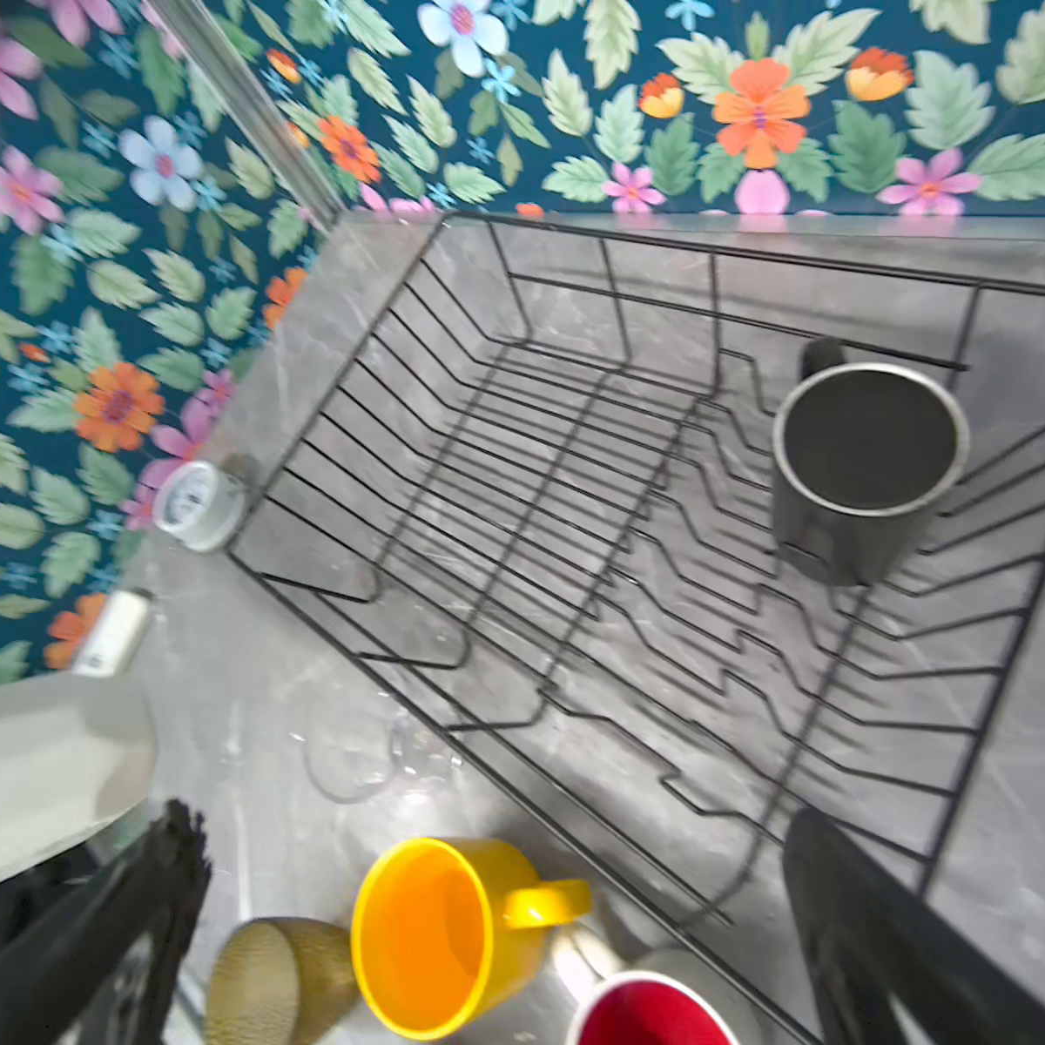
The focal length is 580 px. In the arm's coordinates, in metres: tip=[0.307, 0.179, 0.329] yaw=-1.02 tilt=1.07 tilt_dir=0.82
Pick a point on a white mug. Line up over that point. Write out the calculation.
White mug: pixel (596, 974)
Where the gripper would land: (716, 869)
Offset right in the picture ≈ -0.058 m
Offset up in the picture ≈ -0.042 m
Picture right, in the arm's axes = (cos(yaw), sin(yaw)) = (cos(-1.02), sin(-1.02)) = (0.523, -0.852)
Picture up, in the arm's axes = (-sin(yaw), cos(yaw)) = (0.852, 0.523)
Move = offset right * picture right + offset up * picture up = -0.058 * (0.523, -0.852) + (-0.042) * (0.852, 0.523) = (-0.066, 0.027) m
Target = tip + move = (0.307, 0.179) + (-0.066, 0.027) = (0.241, 0.206) m
Length of the move = sqrt((-0.066)^2 + 0.027^2) = 0.071 m
Lined up to begin with (within 0.02 m)? 0.071 >= 0.02, so no
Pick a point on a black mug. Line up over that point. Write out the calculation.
Black mug: pixel (868, 426)
Where the gripper would land: (716, 869)
Offset right in the picture ≈ 0.118 m
Offset up in the picture ≈ 0.171 m
Picture right, in the arm's axes = (cos(yaw), sin(yaw)) = (cos(-1.02), sin(-1.02)) = (0.523, -0.852)
Picture up, in the arm's axes = (-sin(yaw), cos(yaw)) = (0.852, 0.523)
Move = offset right * picture right + offset up * picture up = 0.118 * (0.523, -0.852) + 0.171 * (0.852, 0.523) = (0.207, -0.011) m
Target = tip + move = (0.307, 0.179) + (0.207, -0.011) = (0.514, 0.168) m
Length of the move = sqrt(0.207^2 + (-0.011)^2) = 0.207 m
Lined up to begin with (within 0.02 m)? 0.207 >= 0.02, so no
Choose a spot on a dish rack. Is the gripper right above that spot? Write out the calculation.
Dish rack: pixel (509, 528)
Where the gripper would land: (716, 869)
Offset right in the picture ≈ -0.118 m
Offset up in the picture ≈ 0.234 m
Picture right, in the arm's axes = (cos(yaw), sin(yaw)) = (cos(-1.02), sin(-1.02)) = (0.523, -0.852)
Picture up, in the arm's axes = (-sin(yaw), cos(yaw)) = (0.852, 0.523)
Move = offset right * picture right + offset up * picture up = -0.118 * (0.523, -0.852) + 0.234 * (0.852, 0.523) = (0.138, 0.223) m
Target = tip + move = (0.307, 0.179) + (0.138, 0.223) = (0.445, 0.402) m
Length of the move = sqrt(0.138^2 + 0.223^2) = 0.262 m
Lined up (within 0.02 m)? 0.262 >= 0.02, so no
